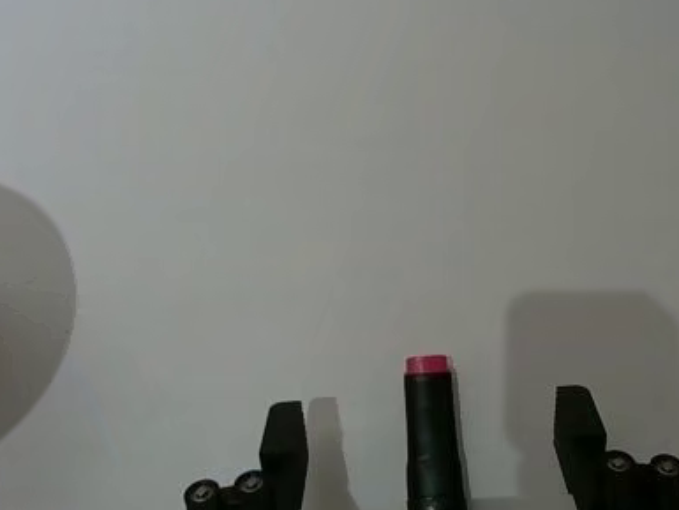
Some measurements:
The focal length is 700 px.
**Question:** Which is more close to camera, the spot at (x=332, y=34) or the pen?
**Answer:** That would be the pen.

